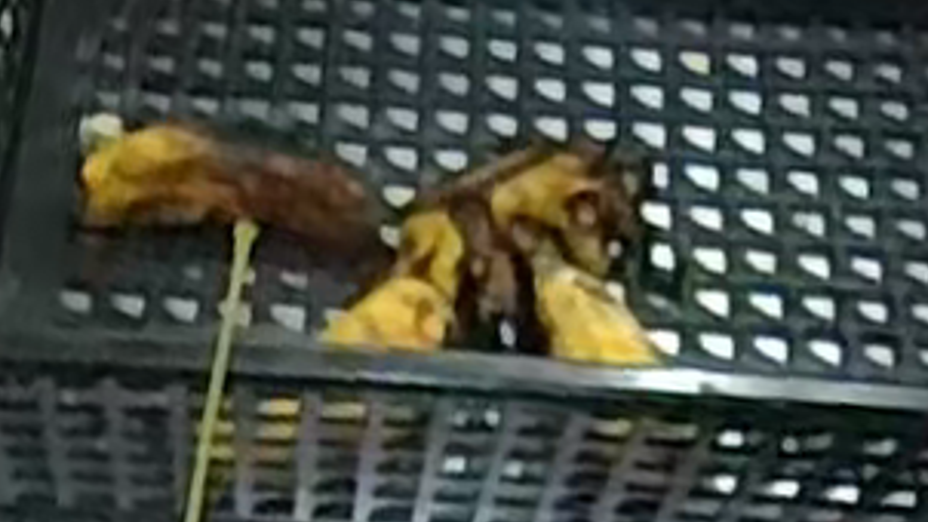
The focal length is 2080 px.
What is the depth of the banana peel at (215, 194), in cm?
58.2
